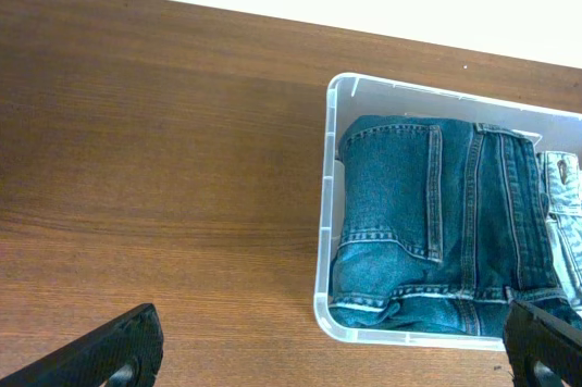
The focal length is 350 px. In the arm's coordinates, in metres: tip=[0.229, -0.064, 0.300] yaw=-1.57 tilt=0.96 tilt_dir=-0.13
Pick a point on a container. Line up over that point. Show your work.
Container: at (326, 196)
Going straight down, the gripper lands at: (277, 366)
Offset right in the picture ~ 0.026 m
Offset up in the picture ~ 0.134 m
Picture right, in the arm's axes = (cos(yaw), sin(yaw)) = (cos(-1.57), sin(-1.57)) = (0.001, -1.000)
Picture up, in the arm's axes = (-sin(yaw), cos(yaw)) = (1.000, 0.001)
Move = offset right * picture right + offset up * picture up = 0.026 * (0.001, -1.000) + 0.134 * (1.000, 0.001) = (0.134, -0.026) m
New position = tip + move = (0.229, -0.064) + (0.134, -0.026) = (0.363, -0.090) m
Length of the move = sqrt(0.134**2 + (-0.026)**2) = 0.136 m
Lined up to begin with (within 0.02 m)? 0.136 >= 0.02, so no
